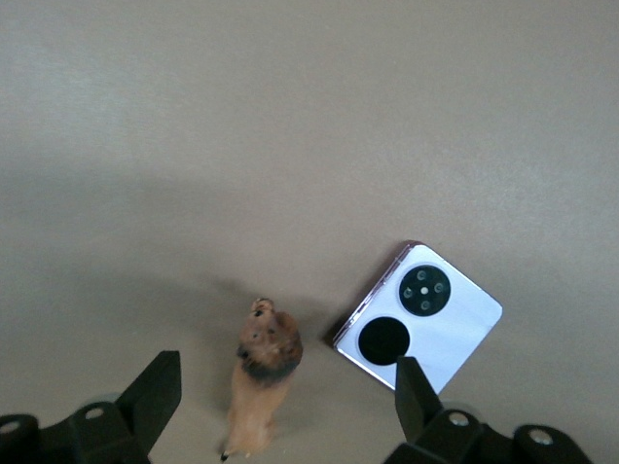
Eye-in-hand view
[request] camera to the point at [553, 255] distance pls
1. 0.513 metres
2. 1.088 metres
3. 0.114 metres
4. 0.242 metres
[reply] 4. 0.242 metres
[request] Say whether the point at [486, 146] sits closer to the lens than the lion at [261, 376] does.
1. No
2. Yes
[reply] 1. No
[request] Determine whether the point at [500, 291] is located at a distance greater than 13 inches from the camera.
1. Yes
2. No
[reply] 2. No
